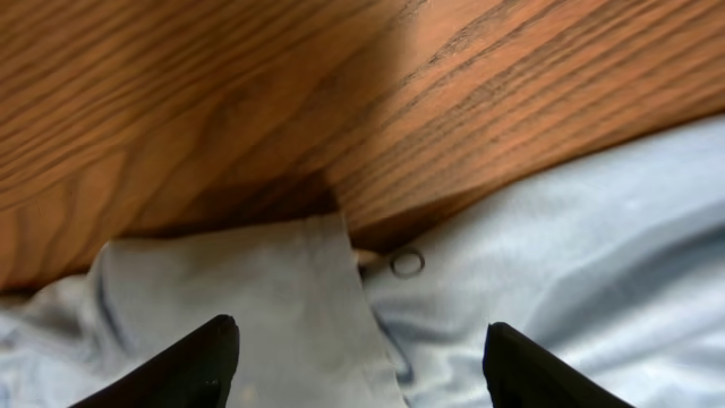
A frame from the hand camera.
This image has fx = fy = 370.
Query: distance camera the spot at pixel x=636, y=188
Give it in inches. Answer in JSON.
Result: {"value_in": 6.0}
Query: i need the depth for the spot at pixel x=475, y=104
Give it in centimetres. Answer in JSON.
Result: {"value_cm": 14.0}
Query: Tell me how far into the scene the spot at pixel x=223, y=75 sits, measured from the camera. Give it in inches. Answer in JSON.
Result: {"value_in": 5.3}
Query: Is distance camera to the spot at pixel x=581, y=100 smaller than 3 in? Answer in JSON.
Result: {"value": false}
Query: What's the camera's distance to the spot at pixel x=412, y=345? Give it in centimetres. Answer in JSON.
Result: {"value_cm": 16.9}
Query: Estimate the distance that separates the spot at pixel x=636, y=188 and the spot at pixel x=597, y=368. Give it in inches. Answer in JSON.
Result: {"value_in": 4.0}
